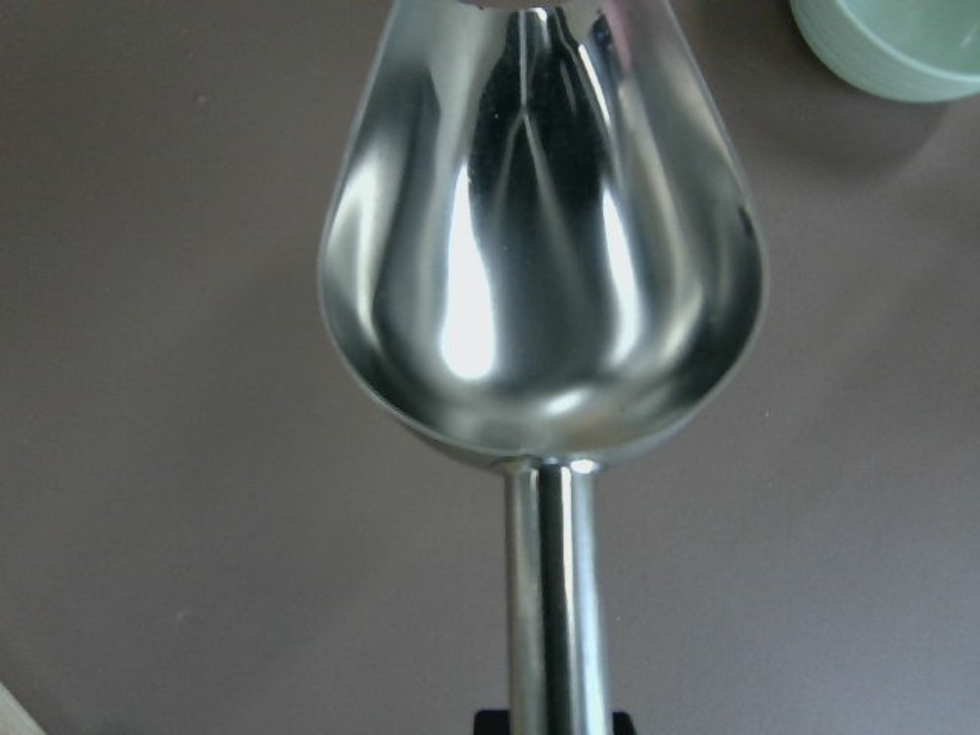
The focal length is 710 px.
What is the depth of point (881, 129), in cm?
34.7
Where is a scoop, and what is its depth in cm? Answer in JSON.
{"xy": [542, 256], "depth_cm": 13.2}
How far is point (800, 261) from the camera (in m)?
0.332
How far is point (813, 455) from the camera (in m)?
0.318
